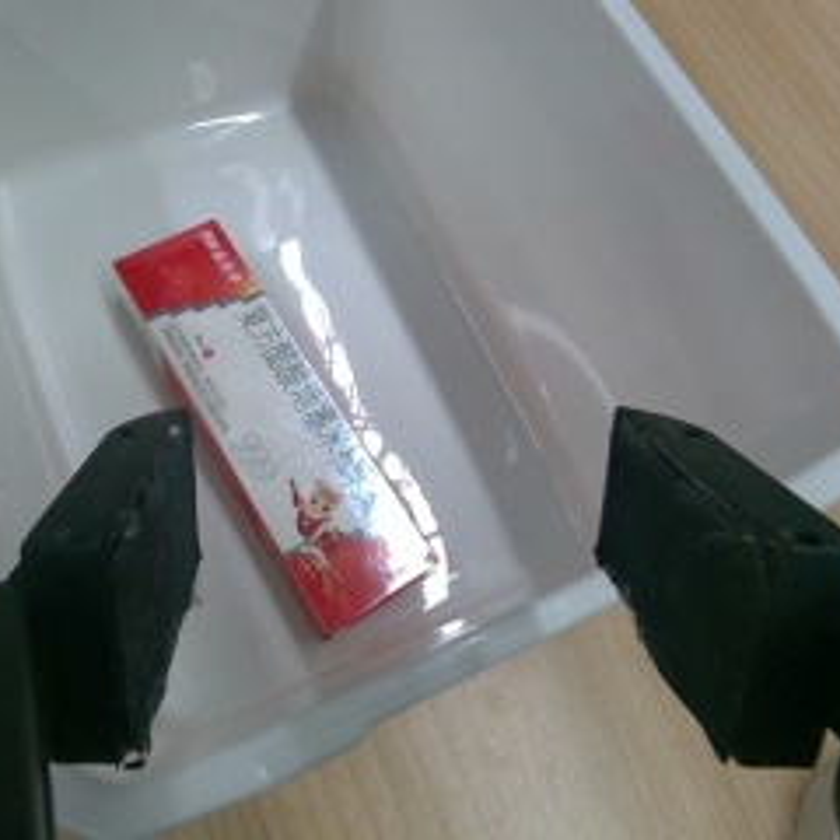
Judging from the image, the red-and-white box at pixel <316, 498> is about 14 cm long.
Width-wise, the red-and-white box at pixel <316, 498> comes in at 4 cm.
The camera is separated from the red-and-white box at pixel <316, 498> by 23 cm.
